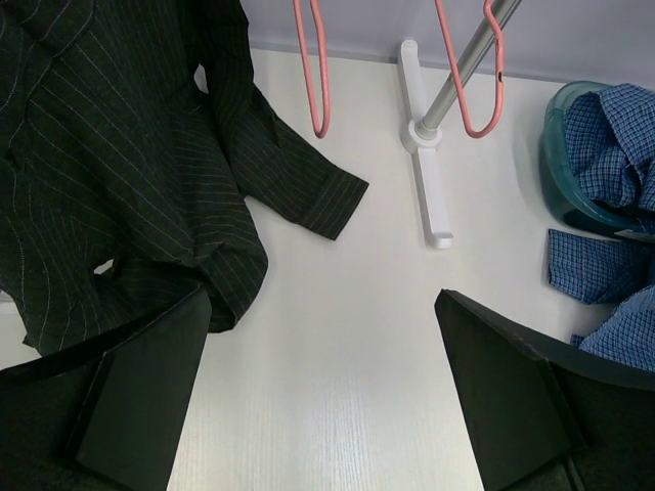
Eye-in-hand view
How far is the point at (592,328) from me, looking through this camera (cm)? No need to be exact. 56 cm
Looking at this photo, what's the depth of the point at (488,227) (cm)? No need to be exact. 59 cm
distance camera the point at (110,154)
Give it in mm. 256 mm
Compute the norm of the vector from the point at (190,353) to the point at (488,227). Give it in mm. 542 mm
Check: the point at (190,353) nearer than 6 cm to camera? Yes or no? no
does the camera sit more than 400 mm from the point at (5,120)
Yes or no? no
